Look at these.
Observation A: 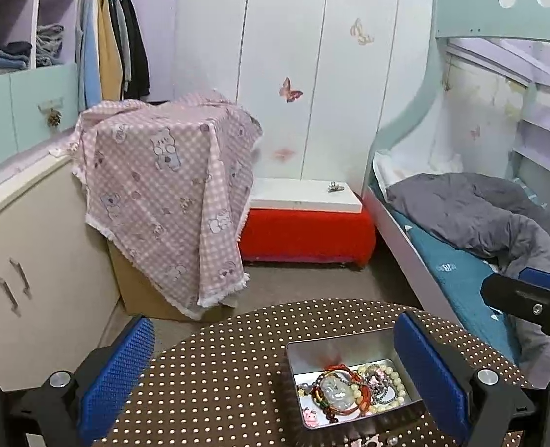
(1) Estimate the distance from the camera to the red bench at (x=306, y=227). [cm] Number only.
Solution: 145.1
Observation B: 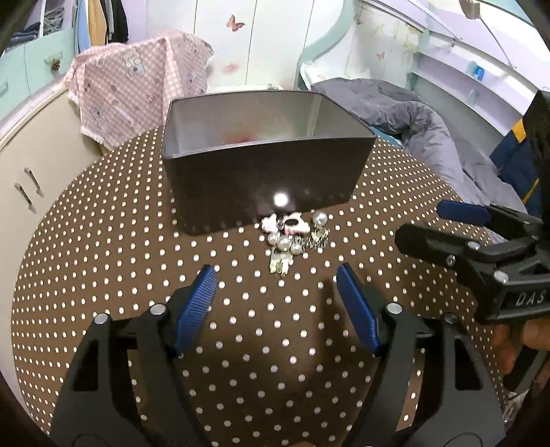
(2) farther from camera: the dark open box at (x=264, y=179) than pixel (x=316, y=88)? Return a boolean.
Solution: False
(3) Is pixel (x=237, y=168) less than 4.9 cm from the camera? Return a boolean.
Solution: False
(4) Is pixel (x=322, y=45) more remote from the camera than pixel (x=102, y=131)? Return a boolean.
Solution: True
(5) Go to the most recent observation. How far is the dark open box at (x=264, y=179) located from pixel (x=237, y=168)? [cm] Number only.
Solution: 2.0
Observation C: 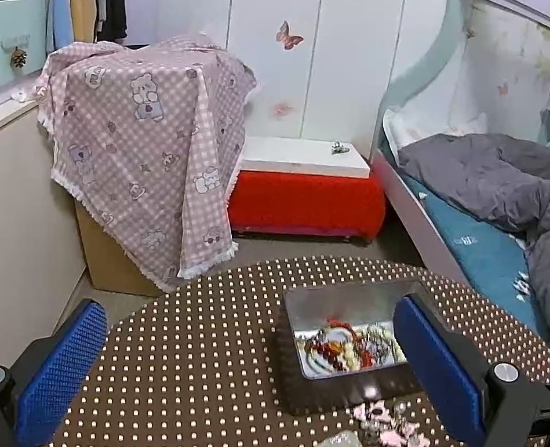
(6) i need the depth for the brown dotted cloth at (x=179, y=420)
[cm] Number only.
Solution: 25.2
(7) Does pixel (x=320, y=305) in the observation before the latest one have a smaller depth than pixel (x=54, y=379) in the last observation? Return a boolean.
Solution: False
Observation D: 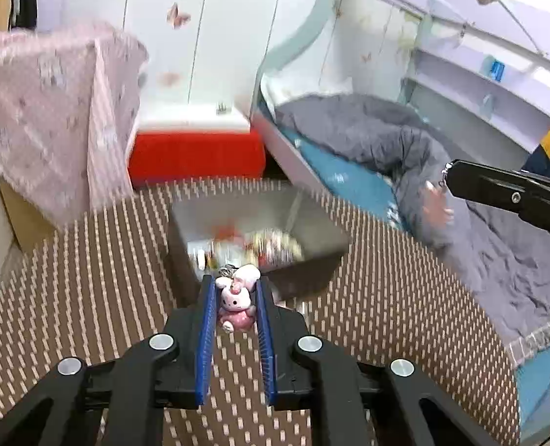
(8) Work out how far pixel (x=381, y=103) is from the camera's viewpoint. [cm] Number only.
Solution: 156.3
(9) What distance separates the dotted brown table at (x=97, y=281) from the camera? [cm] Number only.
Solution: 23.9
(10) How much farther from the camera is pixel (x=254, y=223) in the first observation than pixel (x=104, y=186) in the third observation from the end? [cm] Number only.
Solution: 126.1
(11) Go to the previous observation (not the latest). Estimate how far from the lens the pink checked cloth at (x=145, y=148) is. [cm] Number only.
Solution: 92.4
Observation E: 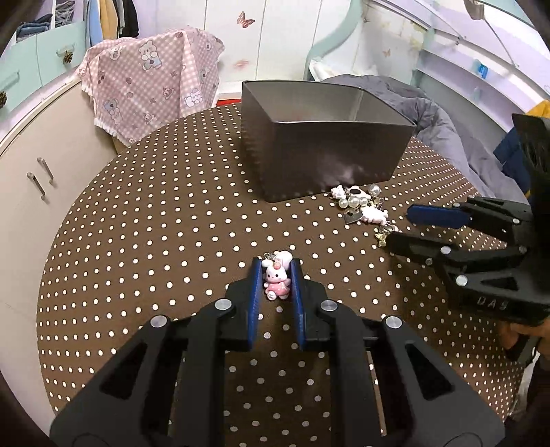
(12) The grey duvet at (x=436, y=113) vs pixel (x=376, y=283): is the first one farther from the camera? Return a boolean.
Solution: True
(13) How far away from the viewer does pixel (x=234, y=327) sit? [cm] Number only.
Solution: 6.8
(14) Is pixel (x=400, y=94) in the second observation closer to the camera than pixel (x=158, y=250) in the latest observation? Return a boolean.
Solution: False
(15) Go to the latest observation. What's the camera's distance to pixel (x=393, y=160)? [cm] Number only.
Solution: 17.8
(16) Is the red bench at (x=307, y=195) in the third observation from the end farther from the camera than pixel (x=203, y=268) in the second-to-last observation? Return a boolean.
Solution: True
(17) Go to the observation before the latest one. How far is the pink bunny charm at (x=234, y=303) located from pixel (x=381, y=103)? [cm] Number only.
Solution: 173.4
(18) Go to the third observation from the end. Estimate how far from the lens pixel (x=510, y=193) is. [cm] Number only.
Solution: 107.2
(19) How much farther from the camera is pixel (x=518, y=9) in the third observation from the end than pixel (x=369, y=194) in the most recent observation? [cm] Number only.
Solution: 113.3
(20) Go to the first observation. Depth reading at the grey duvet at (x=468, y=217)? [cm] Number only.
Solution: 111.8
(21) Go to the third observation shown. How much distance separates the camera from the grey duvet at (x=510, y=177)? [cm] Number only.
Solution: 115.4
